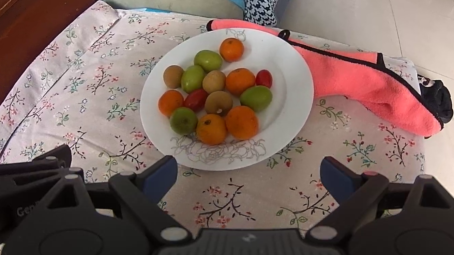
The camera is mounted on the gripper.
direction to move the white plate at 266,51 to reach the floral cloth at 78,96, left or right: left
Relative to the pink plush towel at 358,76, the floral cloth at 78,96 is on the left in the image.
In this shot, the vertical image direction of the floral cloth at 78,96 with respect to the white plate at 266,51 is down.
